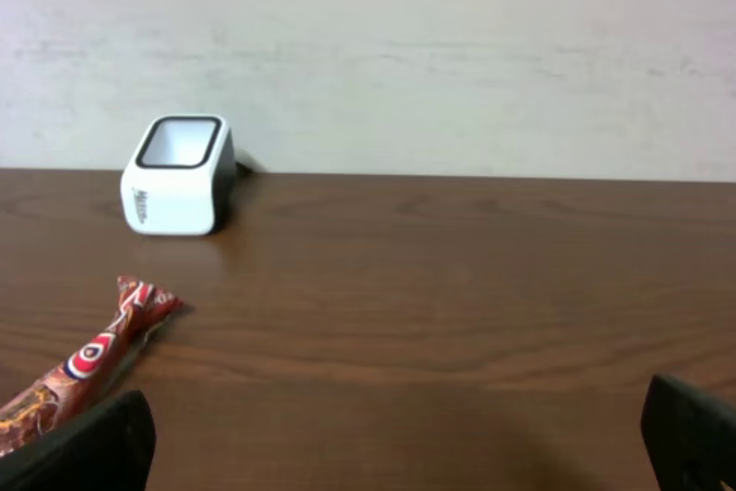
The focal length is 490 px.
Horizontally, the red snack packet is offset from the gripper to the left.
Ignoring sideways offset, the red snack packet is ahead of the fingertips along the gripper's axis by 0.135 metres.
